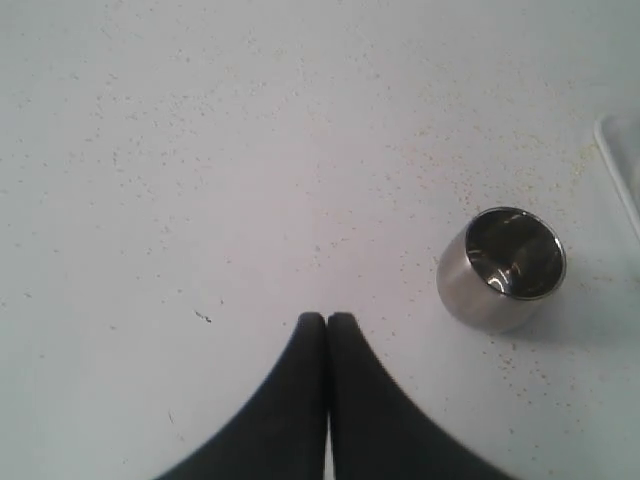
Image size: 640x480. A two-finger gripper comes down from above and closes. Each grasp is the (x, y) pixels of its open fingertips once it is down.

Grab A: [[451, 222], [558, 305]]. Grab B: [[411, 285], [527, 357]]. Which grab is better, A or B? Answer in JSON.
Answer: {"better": "A", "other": "slips"}

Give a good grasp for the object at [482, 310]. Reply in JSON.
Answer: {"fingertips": [[444, 227], [550, 317]]}

